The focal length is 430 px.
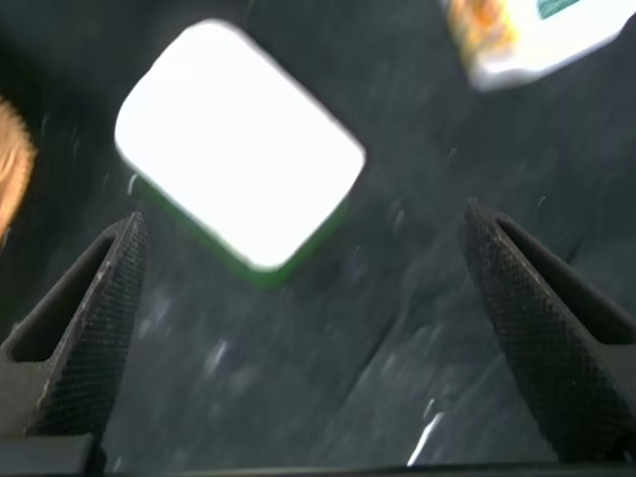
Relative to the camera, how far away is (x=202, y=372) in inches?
7.55

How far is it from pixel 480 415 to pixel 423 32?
0.180 meters

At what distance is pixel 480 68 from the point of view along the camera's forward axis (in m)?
0.187

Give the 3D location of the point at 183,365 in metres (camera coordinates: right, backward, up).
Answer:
(-0.061, -0.190, -0.058)

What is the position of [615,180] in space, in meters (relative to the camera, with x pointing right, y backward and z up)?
(0.133, -0.209, 0.026)

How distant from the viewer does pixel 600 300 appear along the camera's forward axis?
8.5cm

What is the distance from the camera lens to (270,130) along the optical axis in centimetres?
16.2

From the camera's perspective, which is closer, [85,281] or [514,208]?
[85,281]

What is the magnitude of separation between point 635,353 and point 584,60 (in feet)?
0.545

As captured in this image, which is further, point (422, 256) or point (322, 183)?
point (422, 256)

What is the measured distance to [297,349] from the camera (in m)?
0.197

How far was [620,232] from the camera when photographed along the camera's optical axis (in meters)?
0.214

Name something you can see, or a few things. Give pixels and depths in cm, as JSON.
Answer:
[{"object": "plain white rounded bar", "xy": [241, 143], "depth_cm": 16.1}]

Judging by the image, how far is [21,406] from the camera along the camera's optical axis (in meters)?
0.064

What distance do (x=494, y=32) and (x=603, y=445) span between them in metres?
0.145

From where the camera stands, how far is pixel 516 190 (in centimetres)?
20.1

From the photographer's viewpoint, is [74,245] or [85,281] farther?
[74,245]

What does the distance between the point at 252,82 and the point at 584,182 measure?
155 mm
